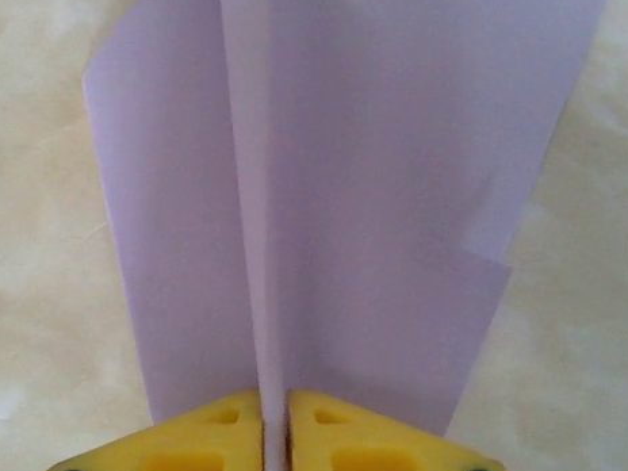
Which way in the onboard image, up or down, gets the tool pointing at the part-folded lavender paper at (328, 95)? Up
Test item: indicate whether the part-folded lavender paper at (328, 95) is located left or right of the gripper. Right
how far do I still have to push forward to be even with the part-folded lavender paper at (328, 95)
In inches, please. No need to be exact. Approximately 2 inches
